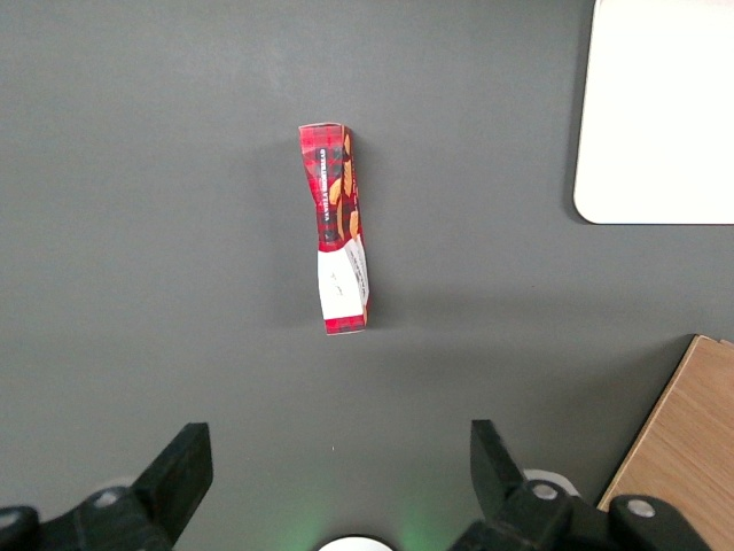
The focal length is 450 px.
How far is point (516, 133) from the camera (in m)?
0.51
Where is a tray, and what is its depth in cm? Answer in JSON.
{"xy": [661, 114], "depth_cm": 50.6}
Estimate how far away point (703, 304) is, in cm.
56.5
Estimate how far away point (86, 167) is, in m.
0.53
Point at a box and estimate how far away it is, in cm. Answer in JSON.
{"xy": [342, 247], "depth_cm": 45.1}
